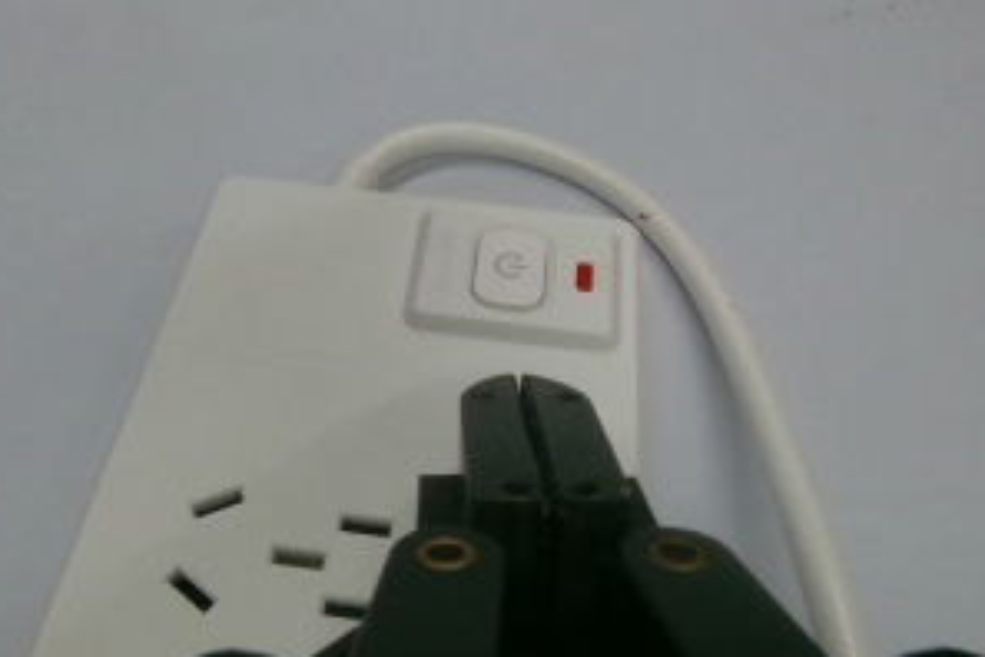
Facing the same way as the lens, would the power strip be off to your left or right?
Left
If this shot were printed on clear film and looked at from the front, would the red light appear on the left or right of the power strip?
Right
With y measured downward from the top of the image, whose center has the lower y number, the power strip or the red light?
The red light
